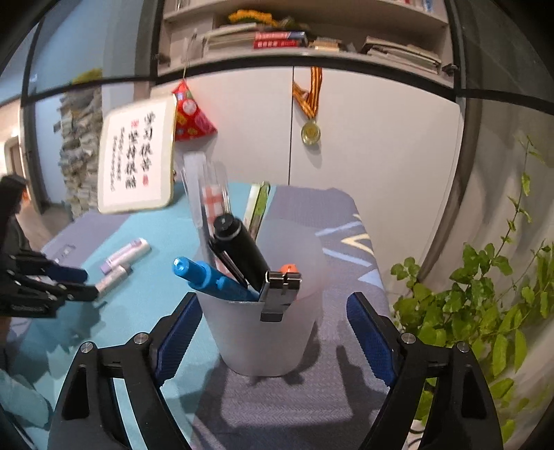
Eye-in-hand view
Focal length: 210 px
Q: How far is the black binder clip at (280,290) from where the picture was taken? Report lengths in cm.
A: 7 cm.
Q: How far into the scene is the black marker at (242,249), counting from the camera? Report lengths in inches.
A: The depth is 3 in.
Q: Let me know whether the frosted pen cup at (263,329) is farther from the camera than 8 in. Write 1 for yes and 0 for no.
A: 0
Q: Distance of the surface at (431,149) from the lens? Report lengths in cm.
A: The camera is 46 cm from the surface at (431,149).
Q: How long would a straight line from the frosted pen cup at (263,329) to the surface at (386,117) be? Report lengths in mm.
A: Just about 606 mm.
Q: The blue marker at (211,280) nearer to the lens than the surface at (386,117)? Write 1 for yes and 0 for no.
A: 1
